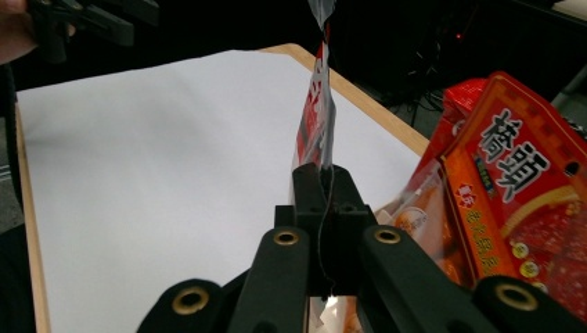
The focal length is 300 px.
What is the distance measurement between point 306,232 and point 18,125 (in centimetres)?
56.3

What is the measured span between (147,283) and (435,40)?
1902 millimetres

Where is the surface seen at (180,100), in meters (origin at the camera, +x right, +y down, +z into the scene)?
(-0.197, -0.116, 0.528)

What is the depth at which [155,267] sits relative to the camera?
321mm

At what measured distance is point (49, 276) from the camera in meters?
0.303

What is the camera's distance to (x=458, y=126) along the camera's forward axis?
261 mm

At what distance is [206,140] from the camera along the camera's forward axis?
464 millimetres

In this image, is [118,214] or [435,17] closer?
[118,214]

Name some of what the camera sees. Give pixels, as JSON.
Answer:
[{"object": "clear snack packet", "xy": [317, 118]}]

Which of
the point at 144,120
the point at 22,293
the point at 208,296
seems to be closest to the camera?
the point at 208,296

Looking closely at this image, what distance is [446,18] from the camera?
5.542 ft

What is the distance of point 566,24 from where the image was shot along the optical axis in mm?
818

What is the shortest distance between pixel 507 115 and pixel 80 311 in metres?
0.393

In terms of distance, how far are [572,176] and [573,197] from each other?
0.035ft

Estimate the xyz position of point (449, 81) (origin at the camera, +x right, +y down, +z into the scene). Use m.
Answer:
(1.045, -0.570, 2.002)

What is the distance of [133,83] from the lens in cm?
54.8

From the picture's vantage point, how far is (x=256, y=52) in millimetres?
682

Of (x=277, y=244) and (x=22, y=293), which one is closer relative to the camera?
(x=277, y=244)
